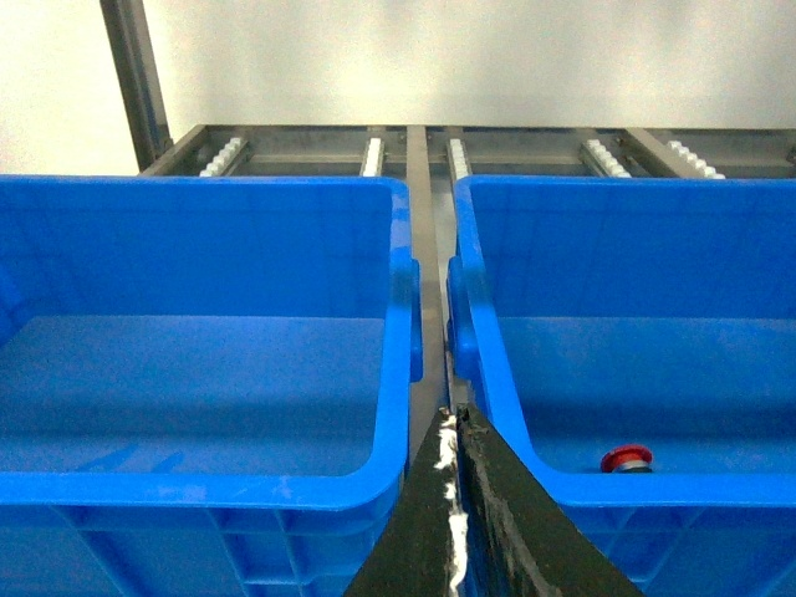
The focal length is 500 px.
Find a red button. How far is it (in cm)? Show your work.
Position in the image: (624, 459)
Opposite edges: (602, 458), (652, 458)
Apparent size = 652 - 602 = 50 px
Actual size: about 3.9 cm
Distance from the camera = focal length * actual size / apparent size = 500 * 3.9 / 50 = 39.0 cm
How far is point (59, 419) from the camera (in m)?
0.432
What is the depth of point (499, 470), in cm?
7.8
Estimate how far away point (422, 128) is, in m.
1.008
